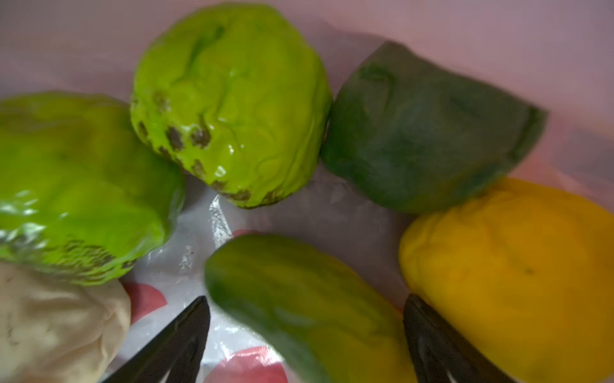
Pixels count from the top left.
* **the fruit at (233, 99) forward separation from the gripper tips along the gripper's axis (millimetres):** 5
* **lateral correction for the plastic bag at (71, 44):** left
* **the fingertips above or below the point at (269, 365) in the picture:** above
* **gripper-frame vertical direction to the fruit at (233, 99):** up
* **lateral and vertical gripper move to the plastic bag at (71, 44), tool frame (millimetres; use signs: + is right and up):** [-143, 101]
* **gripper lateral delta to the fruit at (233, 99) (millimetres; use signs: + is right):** -19
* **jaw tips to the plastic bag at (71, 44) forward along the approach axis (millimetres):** 97
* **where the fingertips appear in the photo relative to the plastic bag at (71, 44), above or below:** below
